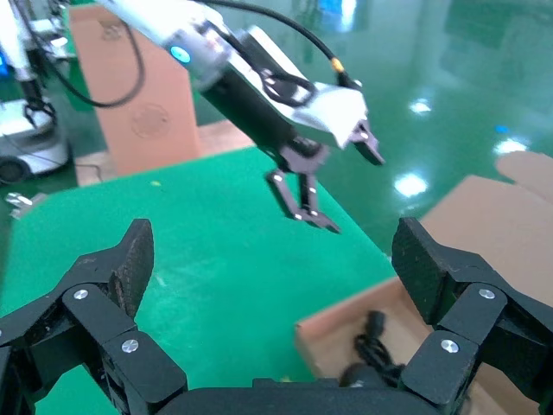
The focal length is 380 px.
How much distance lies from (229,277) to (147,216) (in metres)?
0.206

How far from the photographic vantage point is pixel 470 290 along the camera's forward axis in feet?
0.337

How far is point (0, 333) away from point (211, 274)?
1.641 feet

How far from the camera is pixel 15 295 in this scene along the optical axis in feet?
1.687

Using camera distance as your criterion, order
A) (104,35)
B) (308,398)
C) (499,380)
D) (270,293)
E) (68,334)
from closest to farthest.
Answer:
(308,398) → (68,334) → (499,380) → (270,293) → (104,35)

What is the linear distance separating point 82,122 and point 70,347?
2.245 meters

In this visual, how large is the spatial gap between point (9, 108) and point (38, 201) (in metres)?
1.347

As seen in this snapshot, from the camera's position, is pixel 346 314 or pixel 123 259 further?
pixel 346 314

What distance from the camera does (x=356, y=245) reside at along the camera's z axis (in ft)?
2.140

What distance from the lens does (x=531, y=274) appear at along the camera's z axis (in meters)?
0.434

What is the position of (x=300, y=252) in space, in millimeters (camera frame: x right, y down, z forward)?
(38, 75, 627)

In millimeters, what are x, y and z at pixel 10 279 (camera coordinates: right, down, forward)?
(-399, 108, 534)

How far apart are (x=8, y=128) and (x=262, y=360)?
5.560 feet

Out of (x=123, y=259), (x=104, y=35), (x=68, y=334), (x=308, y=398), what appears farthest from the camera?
(x=104, y=35)

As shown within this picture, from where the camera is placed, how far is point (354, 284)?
0.586 m

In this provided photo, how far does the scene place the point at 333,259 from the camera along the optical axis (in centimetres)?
62.1

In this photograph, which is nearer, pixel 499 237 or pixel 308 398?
pixel 308 398

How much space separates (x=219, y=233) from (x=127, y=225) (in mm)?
162

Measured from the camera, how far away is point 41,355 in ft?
0.286

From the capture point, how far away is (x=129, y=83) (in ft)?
4.191

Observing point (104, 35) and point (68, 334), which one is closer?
point (68, 334)

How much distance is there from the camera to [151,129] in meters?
1.412

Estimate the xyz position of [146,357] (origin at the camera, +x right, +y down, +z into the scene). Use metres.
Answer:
(-0.027, 0.031, 0.077)
